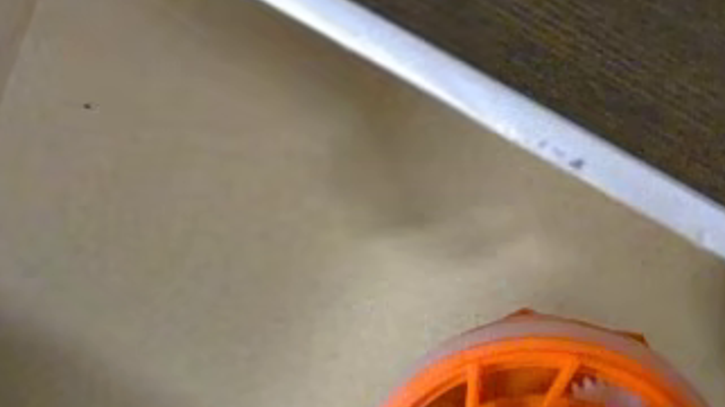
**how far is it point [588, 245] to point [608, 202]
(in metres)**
0.010 metres

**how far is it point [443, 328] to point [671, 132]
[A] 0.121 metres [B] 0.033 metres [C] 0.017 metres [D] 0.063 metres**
D

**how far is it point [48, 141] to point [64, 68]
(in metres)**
0.016 metres

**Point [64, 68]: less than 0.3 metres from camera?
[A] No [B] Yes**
B

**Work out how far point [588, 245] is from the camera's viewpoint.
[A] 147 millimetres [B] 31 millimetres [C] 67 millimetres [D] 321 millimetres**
A

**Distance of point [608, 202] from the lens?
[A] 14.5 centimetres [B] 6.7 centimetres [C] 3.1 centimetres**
A

